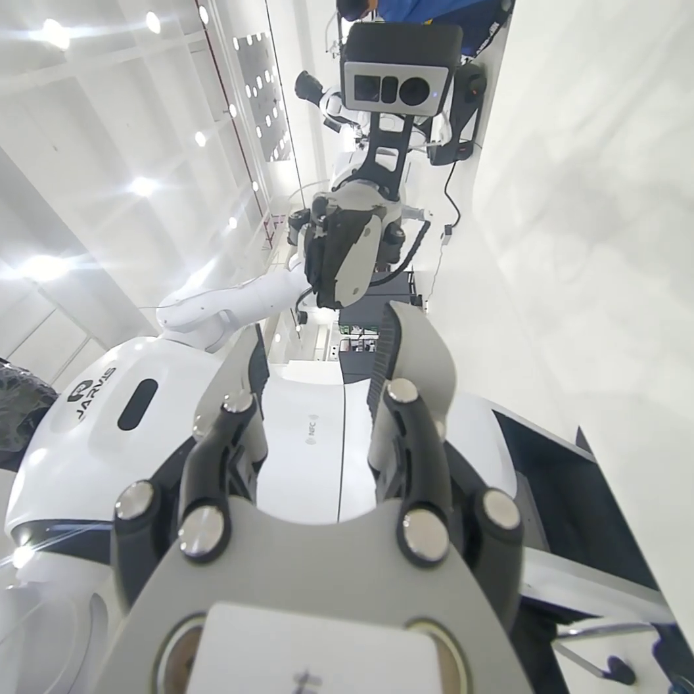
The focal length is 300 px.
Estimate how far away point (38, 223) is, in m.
3.53
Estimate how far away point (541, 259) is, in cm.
31.4
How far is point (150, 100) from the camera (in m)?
4.50
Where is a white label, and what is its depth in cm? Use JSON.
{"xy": [252, 649], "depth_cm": 4.6}
